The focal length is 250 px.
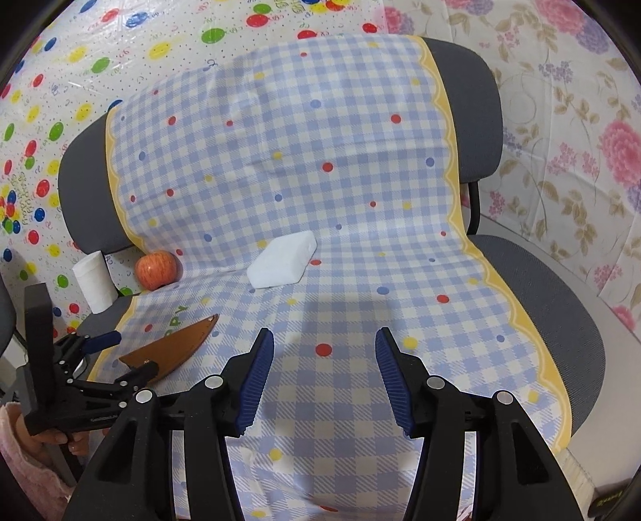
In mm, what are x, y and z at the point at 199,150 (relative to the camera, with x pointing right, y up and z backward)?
(-180, 179, -295)

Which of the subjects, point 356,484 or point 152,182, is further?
point 152,182

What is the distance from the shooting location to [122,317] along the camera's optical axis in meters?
0.32

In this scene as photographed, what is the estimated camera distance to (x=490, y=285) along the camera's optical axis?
26.2 cm

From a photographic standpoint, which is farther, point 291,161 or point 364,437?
point 291,161

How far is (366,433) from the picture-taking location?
0.16 m

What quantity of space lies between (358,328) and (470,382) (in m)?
0.12

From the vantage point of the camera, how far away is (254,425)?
0.17 meters

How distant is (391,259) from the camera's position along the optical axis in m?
0.34

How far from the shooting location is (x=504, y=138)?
1.154ft

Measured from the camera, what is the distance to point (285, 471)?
135 mm

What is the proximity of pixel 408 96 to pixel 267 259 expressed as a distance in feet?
1.06

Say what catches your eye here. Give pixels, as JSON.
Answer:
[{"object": "grey chair", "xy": [553, 305]}]

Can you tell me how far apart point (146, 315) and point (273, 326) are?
0.24 m

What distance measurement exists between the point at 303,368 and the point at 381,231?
0.26 m

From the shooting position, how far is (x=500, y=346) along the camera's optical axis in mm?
194

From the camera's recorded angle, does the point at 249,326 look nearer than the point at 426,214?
Yes

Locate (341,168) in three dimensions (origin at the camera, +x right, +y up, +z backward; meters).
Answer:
(0.027, 0.154, -0.340)
